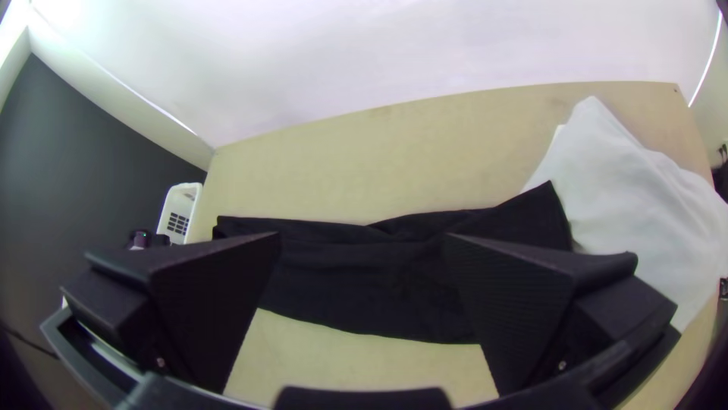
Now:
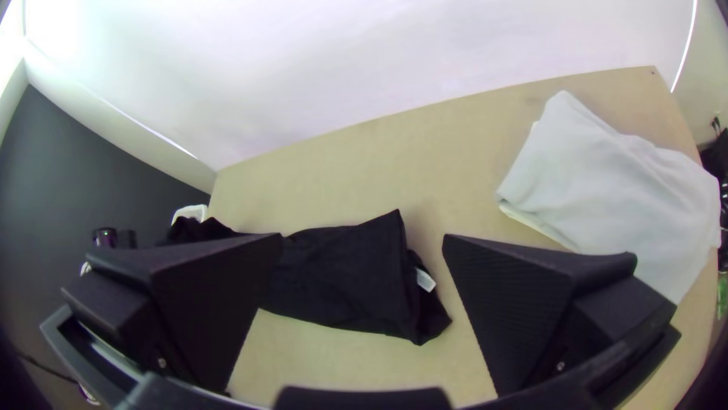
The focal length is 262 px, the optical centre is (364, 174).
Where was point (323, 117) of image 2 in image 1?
[330, 99]
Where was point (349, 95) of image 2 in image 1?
[361, 78]
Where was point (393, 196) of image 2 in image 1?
[404, 190]
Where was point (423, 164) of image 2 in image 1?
[438, 158]
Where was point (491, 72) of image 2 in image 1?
[512, 69]
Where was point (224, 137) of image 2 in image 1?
[224, 114]
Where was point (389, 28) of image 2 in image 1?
[411, 11]
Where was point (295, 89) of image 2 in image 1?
[303, 68]
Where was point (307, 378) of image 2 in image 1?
[298, 376]
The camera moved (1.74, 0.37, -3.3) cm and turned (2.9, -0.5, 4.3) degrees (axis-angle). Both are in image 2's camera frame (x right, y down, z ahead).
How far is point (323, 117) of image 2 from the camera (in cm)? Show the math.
Match in image 1: (330, 99)
Lens distortion: small
Corrected for the turn = (330, 99) rotated by (-2.9, 0.5, -4.3) degrees = (328, 116)
Parallax in x = 328 - 323 = 5 px, too small to triangulate
Depth by eye: about 70.4 cm
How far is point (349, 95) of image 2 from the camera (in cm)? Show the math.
Match in image 1: (361, 78)
Lens distortion: small
Corrected for the turn = (361, 78) rotated by (-2.9, 0.5, -4.3) degrees = (357, 93)
Parallax in x = 357 - 349 = 8 px, too small to triangulate
Depth by eye: about 61.4 cm
